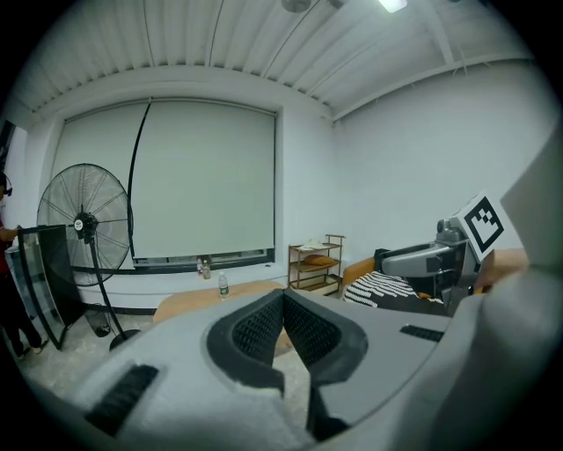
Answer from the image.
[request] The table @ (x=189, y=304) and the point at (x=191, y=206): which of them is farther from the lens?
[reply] The point at (x=191, y=206)
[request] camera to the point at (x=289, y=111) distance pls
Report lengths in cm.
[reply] 156.2 cm
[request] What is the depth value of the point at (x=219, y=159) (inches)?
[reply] 55.4 in
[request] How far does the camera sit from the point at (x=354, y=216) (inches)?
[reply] 75.2 in
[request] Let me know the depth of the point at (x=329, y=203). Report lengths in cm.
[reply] 198.1 cm
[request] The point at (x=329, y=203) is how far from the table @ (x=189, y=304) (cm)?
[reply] 206.4 cm
